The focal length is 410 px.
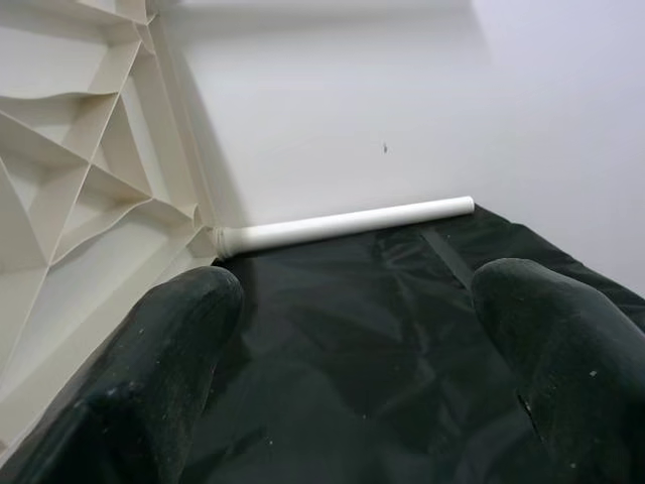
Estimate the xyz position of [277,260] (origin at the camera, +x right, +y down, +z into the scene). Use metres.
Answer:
(-0.060, 0.029, 0.554)

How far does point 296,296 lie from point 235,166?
278 millimetres

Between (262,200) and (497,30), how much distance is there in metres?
0.421

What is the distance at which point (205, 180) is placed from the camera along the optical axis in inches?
24.30

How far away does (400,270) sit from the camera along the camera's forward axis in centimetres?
45.5

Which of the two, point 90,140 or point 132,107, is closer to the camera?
point 90,140

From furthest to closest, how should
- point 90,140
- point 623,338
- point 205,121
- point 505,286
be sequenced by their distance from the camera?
point 205,121 > point 90,140 > point 505,286 > point 623,338

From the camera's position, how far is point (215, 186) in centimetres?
62.8

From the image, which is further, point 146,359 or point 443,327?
point 443,327

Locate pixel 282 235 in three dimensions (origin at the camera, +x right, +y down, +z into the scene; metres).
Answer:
(-0.059, -0.006, 0.609)

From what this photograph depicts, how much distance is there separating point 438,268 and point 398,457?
0.251 metres

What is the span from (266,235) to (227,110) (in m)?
0.191

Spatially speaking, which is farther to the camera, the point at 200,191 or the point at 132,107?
the point at 200,191

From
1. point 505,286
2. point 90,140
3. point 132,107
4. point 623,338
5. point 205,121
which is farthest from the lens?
point 205,121

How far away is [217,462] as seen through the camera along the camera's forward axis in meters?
0.240

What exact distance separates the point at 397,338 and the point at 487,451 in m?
0.122

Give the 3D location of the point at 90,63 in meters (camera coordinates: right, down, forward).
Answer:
(-0.201, -0.153, 0.350)

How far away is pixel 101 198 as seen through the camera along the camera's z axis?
0.329m

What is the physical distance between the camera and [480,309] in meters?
0.100

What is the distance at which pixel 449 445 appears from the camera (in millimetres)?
224

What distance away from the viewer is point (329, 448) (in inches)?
9.33

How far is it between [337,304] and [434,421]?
6.86 inches

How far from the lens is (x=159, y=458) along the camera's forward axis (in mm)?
64
